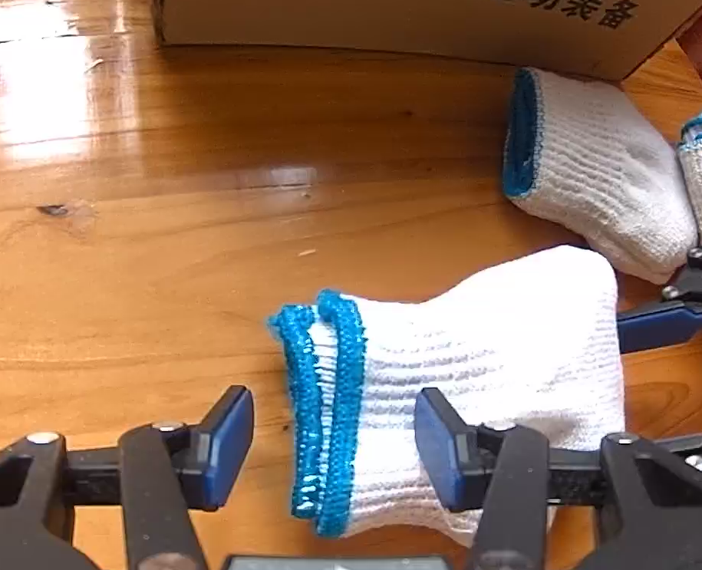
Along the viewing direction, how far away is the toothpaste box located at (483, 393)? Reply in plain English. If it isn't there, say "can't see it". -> can't see it
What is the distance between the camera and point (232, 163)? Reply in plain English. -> I'd say 20.6 centimeters.
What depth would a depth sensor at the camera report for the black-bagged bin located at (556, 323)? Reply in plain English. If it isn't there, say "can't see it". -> can't see it
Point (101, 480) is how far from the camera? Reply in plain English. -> Approximately 9.0 centimeters.
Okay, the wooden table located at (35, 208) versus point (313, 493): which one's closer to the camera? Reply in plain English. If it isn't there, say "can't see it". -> Point (313, 493), I think.
